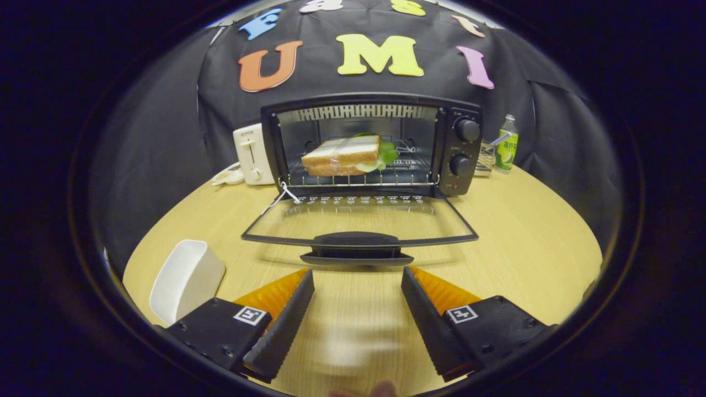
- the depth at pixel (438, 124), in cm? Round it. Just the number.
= 21
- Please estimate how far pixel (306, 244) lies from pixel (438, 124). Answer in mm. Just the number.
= 244
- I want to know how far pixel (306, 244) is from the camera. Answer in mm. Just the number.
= 168
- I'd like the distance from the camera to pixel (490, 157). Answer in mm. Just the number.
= 372
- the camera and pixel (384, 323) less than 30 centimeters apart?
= yes
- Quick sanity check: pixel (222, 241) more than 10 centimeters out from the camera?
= yes
